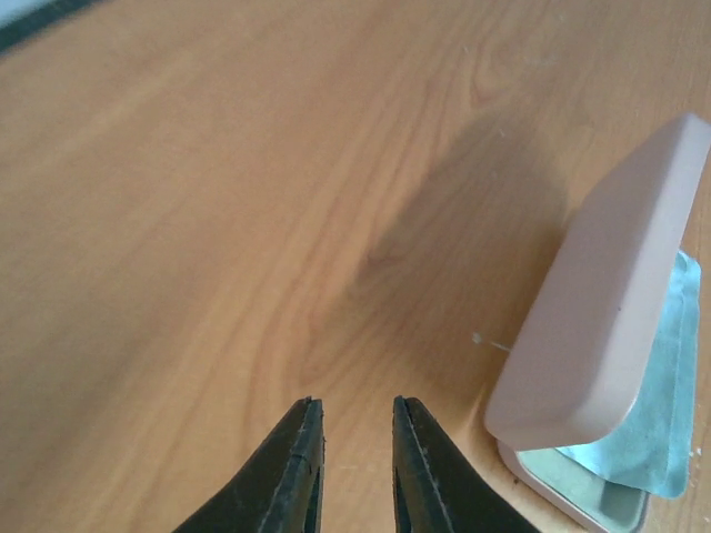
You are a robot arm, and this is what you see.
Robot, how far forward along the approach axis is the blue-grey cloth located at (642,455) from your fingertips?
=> 7.2cm
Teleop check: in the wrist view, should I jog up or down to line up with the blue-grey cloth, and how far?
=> down by 8.8cm
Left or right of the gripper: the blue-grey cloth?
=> right
